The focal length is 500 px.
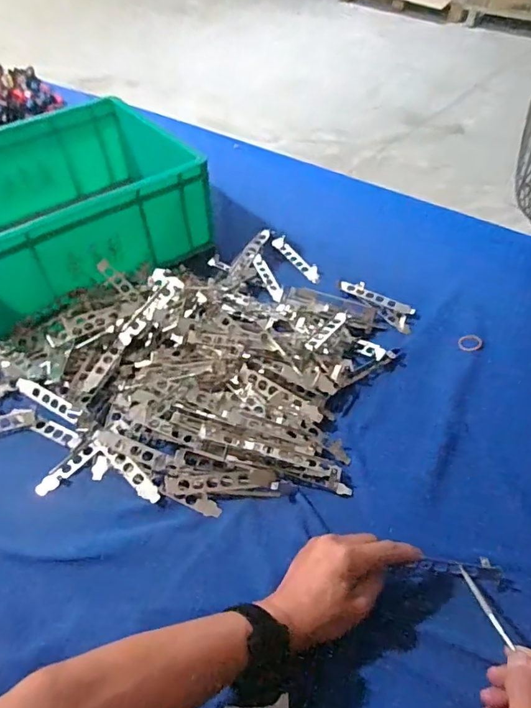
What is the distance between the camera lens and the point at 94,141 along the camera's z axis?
968mm

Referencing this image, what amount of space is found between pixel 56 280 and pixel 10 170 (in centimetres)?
28.1

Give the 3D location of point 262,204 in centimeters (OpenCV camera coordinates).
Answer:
(-0.3, -27.7, 100.0)

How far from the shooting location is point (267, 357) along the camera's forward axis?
0.645 m

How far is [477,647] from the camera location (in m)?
0.398

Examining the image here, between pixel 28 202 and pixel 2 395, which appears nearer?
pixel 2 395

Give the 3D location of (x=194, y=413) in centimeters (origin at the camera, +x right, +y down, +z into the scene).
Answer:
(-8.5, 7.4, 59.9)

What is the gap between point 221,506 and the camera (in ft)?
1.738

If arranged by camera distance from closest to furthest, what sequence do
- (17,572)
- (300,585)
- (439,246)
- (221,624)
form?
1. (221,624)
2. (300,585)
3. (17,572)
4. (439,246)

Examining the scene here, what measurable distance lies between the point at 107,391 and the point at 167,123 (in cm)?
83.5

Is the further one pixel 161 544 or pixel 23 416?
pixel 23 416

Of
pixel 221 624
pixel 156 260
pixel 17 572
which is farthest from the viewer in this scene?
pixel 156 260

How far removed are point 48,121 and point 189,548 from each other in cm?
75.8

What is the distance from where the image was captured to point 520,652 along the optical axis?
35.1 centimetres

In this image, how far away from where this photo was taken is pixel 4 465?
594 millimetres

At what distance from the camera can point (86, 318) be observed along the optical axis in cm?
68.9

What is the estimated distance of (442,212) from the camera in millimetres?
1095

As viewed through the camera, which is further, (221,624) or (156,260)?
(156,260)

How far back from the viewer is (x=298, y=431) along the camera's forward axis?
1.885 ft

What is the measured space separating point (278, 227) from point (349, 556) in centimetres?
65.9

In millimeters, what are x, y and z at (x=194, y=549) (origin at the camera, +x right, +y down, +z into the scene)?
(-75, 206, 503)

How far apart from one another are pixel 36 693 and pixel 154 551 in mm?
250

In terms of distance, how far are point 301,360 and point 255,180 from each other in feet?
1.977
